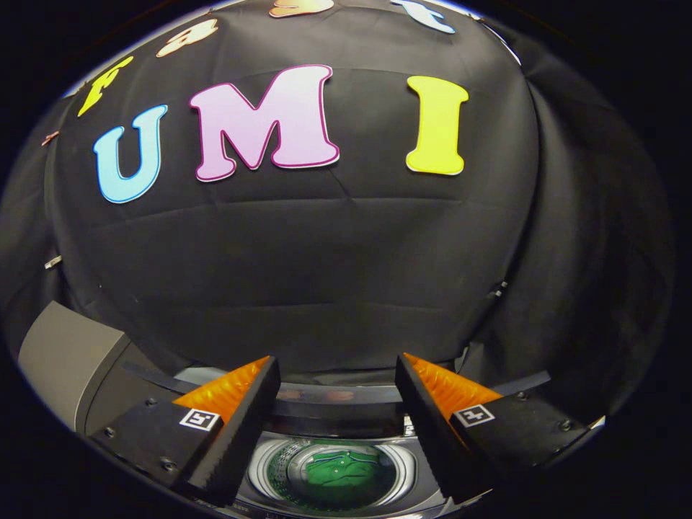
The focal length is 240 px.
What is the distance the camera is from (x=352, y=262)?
2.019ft

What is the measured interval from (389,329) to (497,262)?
44.2 cm

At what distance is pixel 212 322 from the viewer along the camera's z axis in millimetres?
696

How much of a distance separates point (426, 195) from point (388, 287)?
1.013 ft

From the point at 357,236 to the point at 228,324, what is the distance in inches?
21.40

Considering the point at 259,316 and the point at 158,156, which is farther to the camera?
the point at 259,316

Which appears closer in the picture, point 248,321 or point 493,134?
point 493,134

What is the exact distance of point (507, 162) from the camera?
1.638 ft

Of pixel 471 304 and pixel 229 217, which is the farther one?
pixel 471 304

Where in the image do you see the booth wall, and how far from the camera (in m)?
(333, 274), 0.630 m

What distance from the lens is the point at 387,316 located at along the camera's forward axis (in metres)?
0.717

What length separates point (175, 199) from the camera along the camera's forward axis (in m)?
0.491

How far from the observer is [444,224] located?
0.584m

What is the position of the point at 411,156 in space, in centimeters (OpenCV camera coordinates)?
(15.5, -27.9, 49.1)

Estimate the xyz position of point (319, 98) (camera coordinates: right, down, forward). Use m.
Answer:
(-0.054, -0.414, 0.406)

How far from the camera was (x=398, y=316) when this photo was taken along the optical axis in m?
0.720

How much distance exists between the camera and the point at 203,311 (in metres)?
0.671

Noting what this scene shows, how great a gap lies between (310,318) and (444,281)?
431 mm
